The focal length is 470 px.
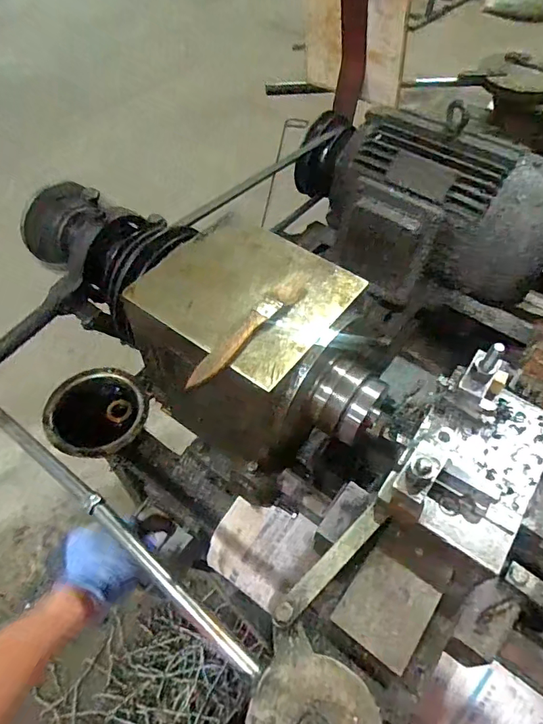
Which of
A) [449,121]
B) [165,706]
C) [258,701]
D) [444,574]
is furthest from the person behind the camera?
[165,706]

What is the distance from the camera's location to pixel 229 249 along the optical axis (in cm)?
46.4

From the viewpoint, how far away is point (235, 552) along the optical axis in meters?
0.590

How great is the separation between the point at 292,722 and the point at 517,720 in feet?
0.883

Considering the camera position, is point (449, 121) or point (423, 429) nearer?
point (423, 429)

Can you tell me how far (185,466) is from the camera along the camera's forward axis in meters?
0.647

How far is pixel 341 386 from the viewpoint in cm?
42.2

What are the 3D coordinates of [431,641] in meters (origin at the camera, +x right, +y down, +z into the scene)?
(0.137, 0.239, 0.399)

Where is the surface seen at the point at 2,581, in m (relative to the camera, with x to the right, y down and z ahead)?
(-0.728, 0.596, 1.268)

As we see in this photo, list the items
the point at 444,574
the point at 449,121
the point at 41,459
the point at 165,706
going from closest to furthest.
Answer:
the point at 444,574, the point at 41,459, the point at 449,121, the point at 165,706

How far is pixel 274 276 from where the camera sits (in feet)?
1.445

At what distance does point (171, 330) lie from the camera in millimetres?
412

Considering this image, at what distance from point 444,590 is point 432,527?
0.067 metres

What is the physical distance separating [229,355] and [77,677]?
1.111 m

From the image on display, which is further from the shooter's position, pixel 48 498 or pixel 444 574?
pixel 48 498

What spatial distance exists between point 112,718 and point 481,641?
1003 mm

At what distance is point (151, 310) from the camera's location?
0.414 meters

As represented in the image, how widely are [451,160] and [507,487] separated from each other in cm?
40.7

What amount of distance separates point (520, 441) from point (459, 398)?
0.225 ft

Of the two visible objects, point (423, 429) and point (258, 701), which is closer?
point (258, 701)

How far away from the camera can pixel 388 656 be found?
381mm

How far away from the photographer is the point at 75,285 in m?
0.523

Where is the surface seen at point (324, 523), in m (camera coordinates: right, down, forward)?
(0.052, 0.160, 0.463)
